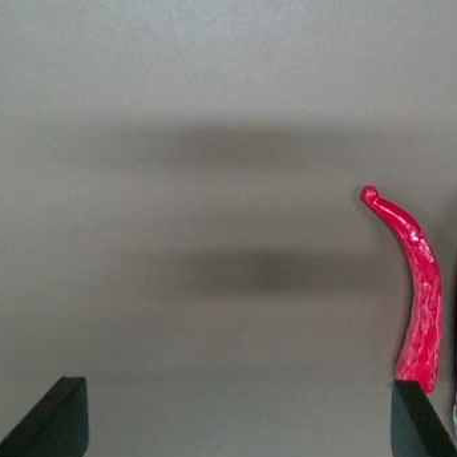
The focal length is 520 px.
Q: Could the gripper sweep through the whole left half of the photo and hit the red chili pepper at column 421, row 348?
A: no
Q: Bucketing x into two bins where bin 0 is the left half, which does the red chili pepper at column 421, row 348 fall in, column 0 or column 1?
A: column 1
